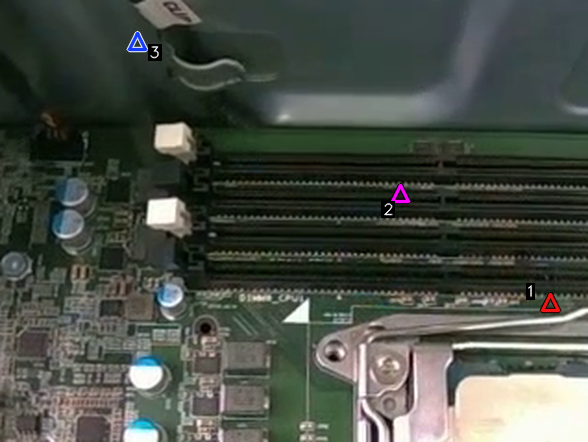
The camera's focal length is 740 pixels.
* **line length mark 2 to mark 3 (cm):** 7.4
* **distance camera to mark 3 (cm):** 17.5
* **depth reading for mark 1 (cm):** 18.2
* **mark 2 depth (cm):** 19.2
